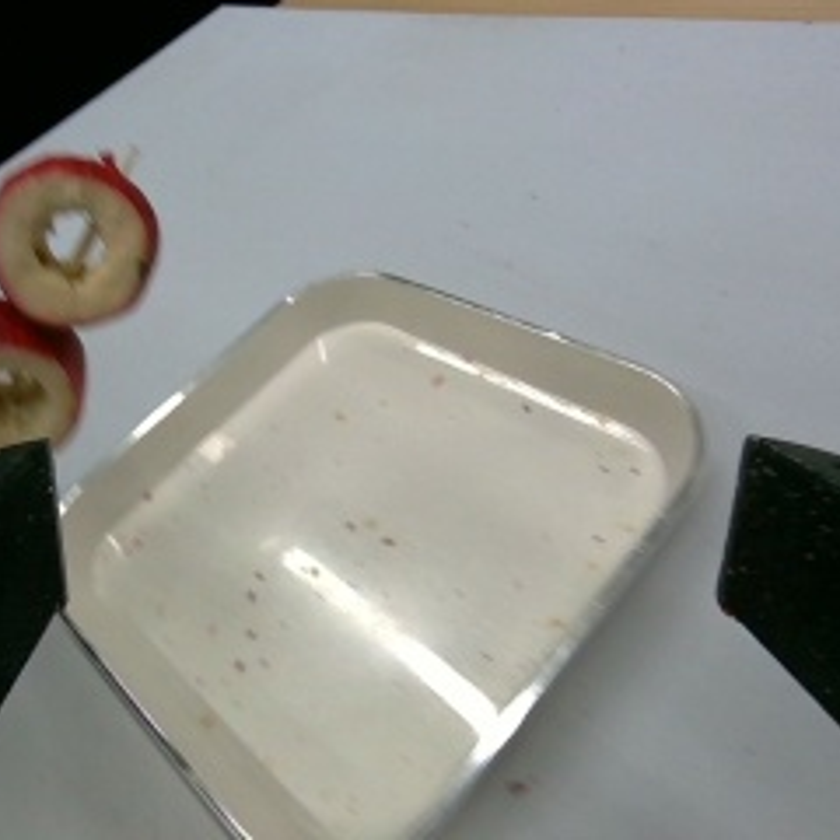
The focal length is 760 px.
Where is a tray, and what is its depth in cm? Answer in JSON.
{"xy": [365, 526], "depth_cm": 21.6}
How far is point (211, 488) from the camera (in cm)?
24.6
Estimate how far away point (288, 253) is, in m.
0.325
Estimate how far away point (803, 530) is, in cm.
8.2
